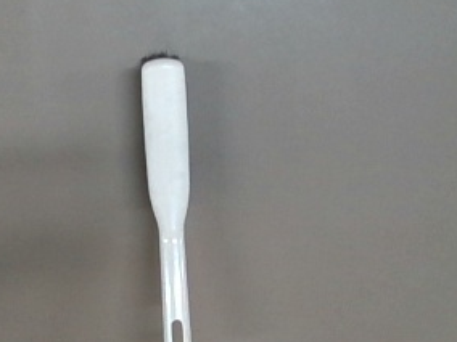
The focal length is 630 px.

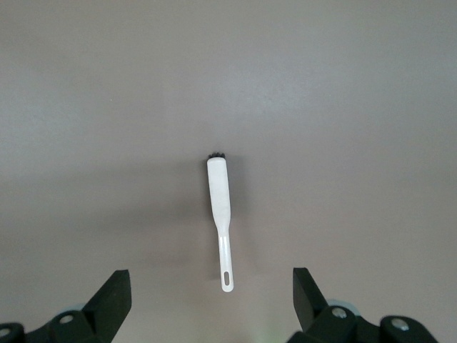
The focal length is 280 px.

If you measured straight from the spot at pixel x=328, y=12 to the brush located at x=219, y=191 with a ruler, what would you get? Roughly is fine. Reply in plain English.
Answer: approx 0.42m
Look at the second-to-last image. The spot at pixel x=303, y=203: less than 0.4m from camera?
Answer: Nope
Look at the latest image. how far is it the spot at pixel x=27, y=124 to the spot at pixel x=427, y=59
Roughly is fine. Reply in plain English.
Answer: They're about 0.84m apart.
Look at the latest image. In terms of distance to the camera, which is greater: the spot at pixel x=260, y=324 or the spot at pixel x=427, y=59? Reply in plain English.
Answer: The spot at pixel x=260, y=324 is further away.
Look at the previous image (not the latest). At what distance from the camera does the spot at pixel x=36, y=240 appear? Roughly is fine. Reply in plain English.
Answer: Maybe 0.61m.
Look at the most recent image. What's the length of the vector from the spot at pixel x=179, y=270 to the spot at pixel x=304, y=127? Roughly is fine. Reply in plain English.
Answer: They're about 0.44m apart.
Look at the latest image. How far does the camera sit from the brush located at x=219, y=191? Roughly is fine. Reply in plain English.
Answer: I'd estimate 0.58m.
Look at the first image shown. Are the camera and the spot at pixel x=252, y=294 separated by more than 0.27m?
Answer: Yep
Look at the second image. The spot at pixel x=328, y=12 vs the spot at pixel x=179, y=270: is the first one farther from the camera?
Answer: Nope
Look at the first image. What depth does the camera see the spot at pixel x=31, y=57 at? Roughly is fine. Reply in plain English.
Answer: Roughly 0.57m.
